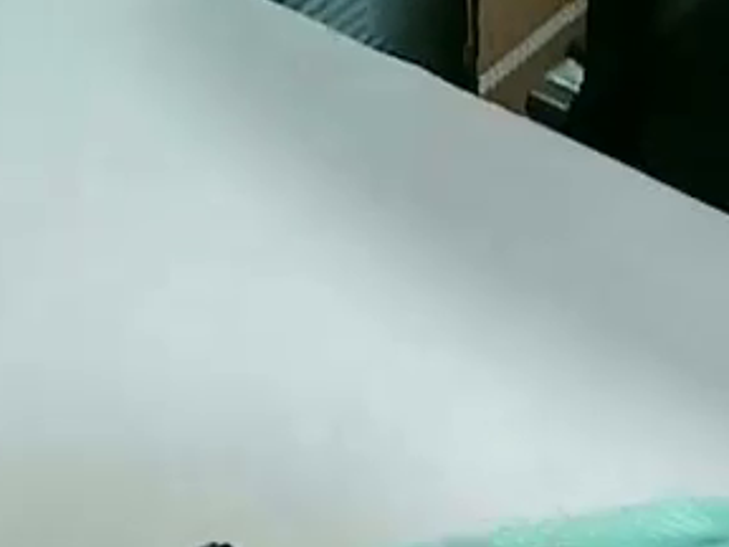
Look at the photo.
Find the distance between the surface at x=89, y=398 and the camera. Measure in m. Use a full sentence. The camera is separated from the surface at x=89, y=398 by 0.458 meters.
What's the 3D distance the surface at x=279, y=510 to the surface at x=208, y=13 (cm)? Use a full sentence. The segment joining the surface at x=279, y=510 and the surface at x=208, y=13 has a length of 32.5 centimeters.
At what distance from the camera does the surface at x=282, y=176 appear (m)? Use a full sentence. The estimated depth of the surface at x=282, y=176 from the camera is 0.557 meters.
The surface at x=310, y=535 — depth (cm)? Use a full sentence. In camera coordinates, the surface at x=310, y=535 has a depth of 41.7 centimeters.
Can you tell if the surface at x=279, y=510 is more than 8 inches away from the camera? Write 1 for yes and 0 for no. 1
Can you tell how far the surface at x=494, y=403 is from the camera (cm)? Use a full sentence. In camera coordinates, the surface at x=494, y=403 has a depth of 46.5 centimeters.
